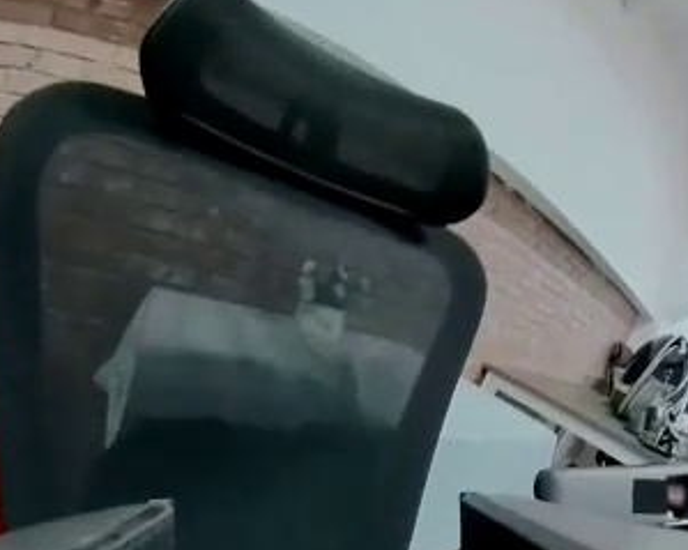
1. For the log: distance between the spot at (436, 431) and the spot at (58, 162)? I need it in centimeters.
44.7 centimetres
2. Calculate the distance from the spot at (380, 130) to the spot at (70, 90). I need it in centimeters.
26.6 centimetres
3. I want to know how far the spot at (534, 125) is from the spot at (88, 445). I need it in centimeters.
135.7 centimetres
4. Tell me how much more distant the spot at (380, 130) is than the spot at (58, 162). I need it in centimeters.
14.2 centimetres
